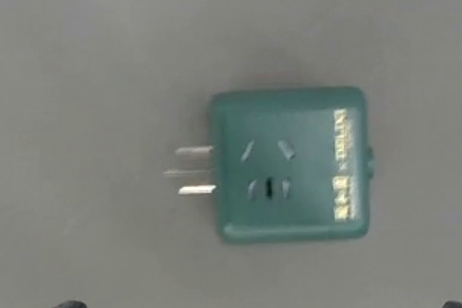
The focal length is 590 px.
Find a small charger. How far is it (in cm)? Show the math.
Pixel: (286, 168)
Endpoints: (266, 90), (273, 240)
Size in pixels = sqrt((273 - 266)^2 + (240 - 90)^2) = 150 px
True size: about 5.5 cm
Distance = focal length * true size / size in pixels = 590 * 5.5 / 150 = 21.6 cm
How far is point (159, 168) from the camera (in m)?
0.27
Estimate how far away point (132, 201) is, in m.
0.27
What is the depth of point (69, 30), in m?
0.26
